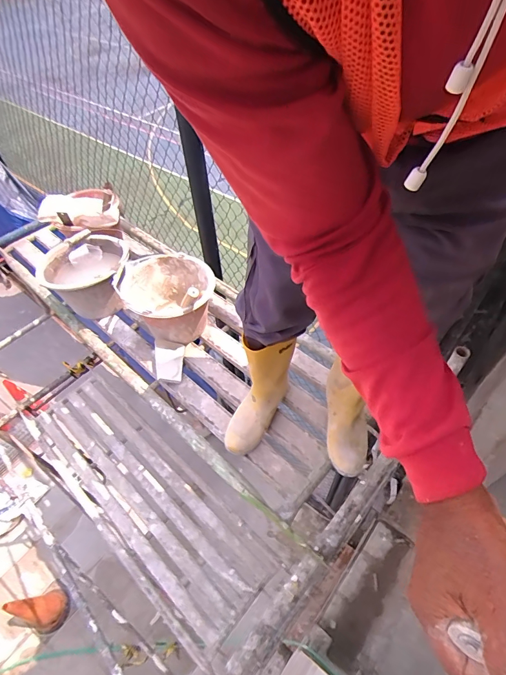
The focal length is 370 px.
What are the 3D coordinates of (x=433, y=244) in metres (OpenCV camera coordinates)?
(0.262, -0.136, 0.536)

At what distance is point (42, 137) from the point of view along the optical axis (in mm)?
2316

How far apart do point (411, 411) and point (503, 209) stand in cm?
39.7

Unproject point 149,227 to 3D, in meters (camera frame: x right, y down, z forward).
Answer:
(-0.596, -0.633, 2.120)

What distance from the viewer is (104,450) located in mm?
1974

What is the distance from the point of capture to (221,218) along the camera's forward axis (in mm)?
1662

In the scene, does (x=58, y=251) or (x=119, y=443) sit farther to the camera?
(x=119, y=443)

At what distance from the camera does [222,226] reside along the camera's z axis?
1703 millimetres

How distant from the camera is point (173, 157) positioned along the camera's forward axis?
1.641 m

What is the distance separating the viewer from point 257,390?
0.925m

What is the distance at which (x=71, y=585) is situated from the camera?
106.3 centimetres

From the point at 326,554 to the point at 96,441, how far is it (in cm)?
158.6

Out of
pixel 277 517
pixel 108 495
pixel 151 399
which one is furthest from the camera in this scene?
pixel 108 495

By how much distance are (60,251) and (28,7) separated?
5.522ft

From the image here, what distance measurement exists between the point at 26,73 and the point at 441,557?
2829 mm

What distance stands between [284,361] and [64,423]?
1.726m

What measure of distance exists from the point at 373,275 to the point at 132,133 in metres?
1.827

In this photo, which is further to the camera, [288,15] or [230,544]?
[230,544]

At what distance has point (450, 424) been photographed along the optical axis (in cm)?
27.6

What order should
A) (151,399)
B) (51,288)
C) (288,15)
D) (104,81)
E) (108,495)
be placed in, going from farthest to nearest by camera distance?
1. (108,495)
2. (104,81)
3. (51,288)
4. (151,399)
5. (288,15)

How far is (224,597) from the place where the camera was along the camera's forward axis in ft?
4.895

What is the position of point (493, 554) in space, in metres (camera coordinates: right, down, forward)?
(0.156, 0.140, 0.239)

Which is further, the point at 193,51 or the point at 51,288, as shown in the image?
the point at 51,288
